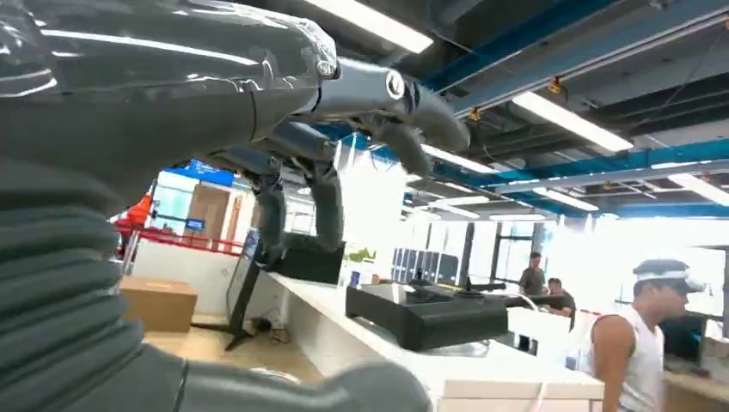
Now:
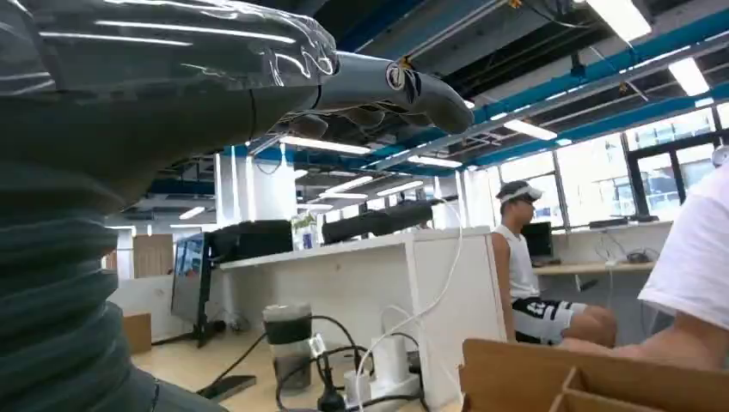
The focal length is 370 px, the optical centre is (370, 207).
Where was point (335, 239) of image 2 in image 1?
[354, 314]
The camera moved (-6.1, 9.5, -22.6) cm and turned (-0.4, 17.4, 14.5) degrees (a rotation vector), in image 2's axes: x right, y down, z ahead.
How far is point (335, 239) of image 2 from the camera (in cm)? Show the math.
Match in image 1: (354, 314)
Lens distortion: small
Without the rotation = (354, 314) rotated by (0.4, -17.4, -14.5) degrees = (267, 332)
Shift in y = 332 − 239 = 93 px
Pixels from centre = 332 − 207 = 125 px
Depth = (focal length × move down − pixels from centre × move ahead) ÷ shift = (370 × 9.5 − 125 × (-22.6)) ÷ 93 = (3515 − (-2825)) ÷ 93 = 6340 ÷ 93 = 68.2 cm
